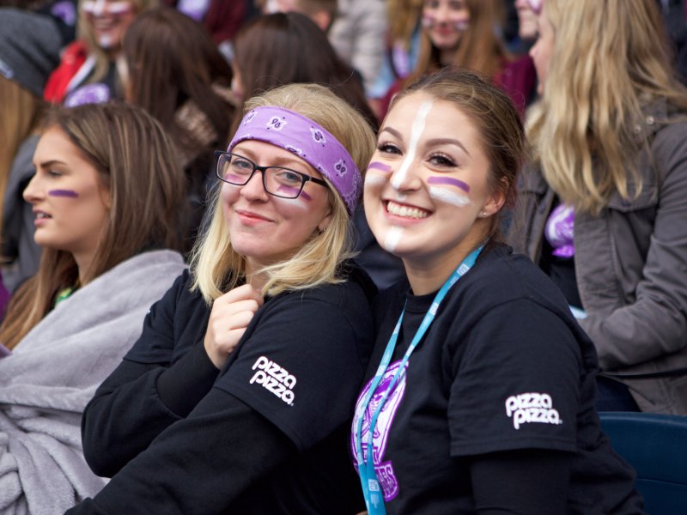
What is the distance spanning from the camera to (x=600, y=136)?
10.8 feet

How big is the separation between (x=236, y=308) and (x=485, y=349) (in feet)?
2.17

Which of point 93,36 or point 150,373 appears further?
point 93,36

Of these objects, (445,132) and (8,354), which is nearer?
(445,132)

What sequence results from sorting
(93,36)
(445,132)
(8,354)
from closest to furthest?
(445,132) → (8,354) → (93,36)

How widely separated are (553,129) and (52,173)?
1.64 m

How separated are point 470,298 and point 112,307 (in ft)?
4.91

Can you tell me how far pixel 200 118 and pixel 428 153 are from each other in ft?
8.81

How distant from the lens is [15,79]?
528 cm

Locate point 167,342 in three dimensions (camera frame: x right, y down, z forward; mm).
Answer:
(-429, 207, 2544)

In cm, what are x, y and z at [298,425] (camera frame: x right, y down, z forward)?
(-9, 33, 207)

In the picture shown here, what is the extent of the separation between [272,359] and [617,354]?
1.41 m

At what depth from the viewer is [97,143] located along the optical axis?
335cm

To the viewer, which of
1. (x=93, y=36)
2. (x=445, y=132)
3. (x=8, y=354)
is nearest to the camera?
(x=445, y=132)

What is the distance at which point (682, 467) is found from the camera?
225cm

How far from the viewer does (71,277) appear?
3552 millimetres

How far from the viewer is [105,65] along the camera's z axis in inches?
237

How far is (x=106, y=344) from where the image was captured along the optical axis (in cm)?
299

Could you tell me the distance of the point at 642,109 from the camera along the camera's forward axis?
3348 mm

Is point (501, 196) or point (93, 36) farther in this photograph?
point (93, 36)

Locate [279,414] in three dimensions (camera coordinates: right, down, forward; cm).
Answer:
(-13, 31, 207)

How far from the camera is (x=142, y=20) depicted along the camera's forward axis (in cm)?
485

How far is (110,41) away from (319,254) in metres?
4.05
